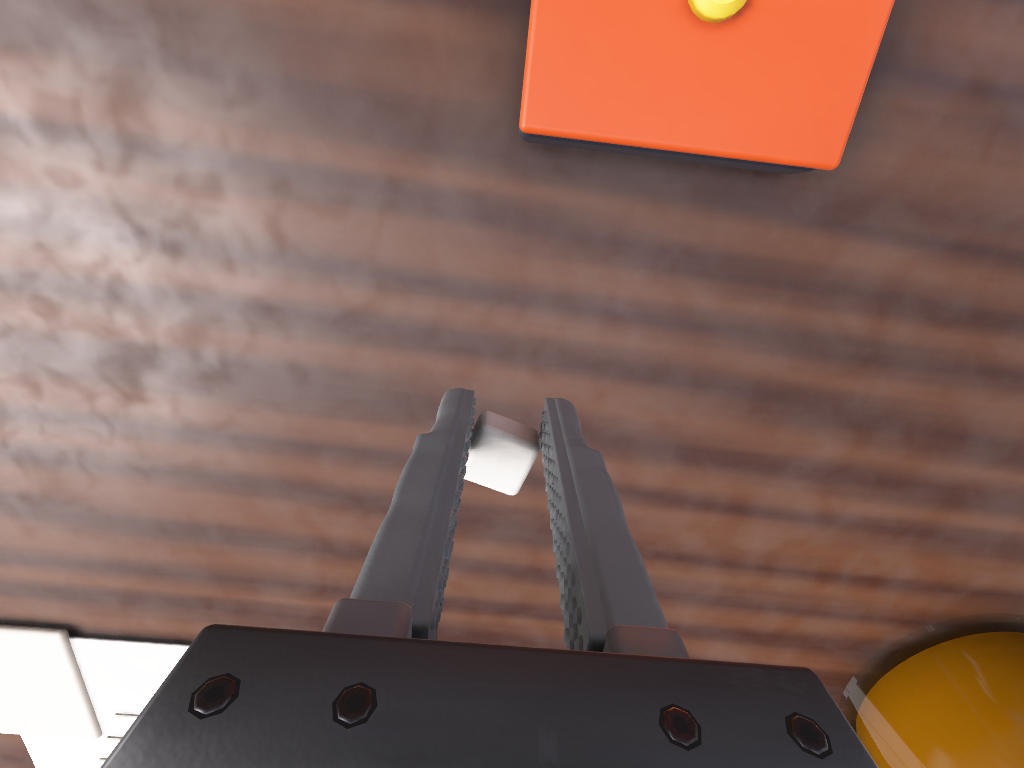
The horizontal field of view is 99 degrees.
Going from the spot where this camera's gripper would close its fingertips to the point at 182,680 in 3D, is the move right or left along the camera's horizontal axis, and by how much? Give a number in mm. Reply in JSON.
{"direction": "left", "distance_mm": 35}

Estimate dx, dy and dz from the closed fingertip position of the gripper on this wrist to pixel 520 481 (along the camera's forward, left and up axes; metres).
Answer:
(-0.007, -0.005, -0.024)

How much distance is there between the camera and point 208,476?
1.070 feet

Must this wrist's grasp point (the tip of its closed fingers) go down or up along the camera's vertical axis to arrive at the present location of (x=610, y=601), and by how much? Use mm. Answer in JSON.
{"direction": "down", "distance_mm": 27}

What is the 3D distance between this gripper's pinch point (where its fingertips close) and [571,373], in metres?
0.137

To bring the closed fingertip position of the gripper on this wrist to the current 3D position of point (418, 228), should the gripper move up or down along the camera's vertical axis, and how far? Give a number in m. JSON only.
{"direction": "up", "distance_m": 0.104}

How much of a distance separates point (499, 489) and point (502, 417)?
2.6cm

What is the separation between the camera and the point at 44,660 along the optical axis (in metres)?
0.380

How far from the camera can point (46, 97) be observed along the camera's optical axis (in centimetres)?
23.9

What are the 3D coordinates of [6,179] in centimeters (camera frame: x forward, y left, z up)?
(25.3, 29.0, 11.7)

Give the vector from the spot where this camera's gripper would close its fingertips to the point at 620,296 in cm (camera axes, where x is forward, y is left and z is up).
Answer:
(11.1, -7.0, 6.7)

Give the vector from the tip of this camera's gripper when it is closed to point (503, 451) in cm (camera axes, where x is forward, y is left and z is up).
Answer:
(-1.2, 0.1, -1.3)

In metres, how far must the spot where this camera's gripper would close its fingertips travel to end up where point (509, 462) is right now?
0.020

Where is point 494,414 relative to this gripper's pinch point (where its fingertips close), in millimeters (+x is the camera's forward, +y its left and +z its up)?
(-4, 5, 0)

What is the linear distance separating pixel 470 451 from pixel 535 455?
23 millimetres

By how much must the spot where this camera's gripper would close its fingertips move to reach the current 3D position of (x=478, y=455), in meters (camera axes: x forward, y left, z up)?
(-0.012, 0.010, -0.014)

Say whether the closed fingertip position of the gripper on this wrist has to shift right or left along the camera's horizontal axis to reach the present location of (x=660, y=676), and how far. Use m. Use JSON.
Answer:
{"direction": "right", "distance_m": 0.020}

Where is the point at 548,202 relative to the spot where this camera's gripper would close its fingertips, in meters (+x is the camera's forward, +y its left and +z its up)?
(0.091, -0.023, 0.118)

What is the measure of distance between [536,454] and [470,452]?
0.077 feet

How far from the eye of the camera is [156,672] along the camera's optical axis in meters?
0.393
